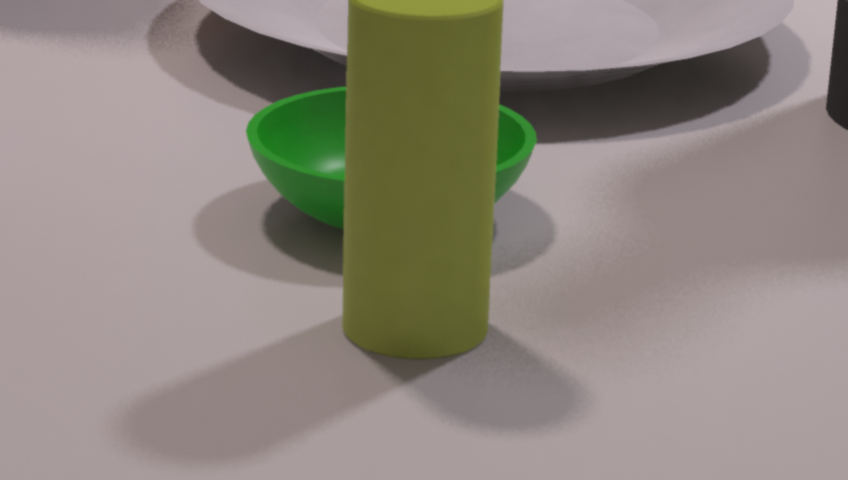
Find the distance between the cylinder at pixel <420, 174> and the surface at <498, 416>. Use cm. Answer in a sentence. The distance separating the cylinder at pixel <420, 174> and the surface at <498, 416> is roughly 5.9 cm.
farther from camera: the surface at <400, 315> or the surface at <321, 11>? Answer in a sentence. Ranking the surface at <400, 315> and the surface at <321, 11> by depth, the farther comes out as the surface at <321, 11>.
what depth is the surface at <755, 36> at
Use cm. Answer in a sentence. In this image, the depth of the surface at <755, 36> is roughly 70.7 cm.
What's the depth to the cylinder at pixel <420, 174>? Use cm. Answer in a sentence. From where the picture was taken, the cylinder at pixel <420, 174> is about 50.6 cm away.
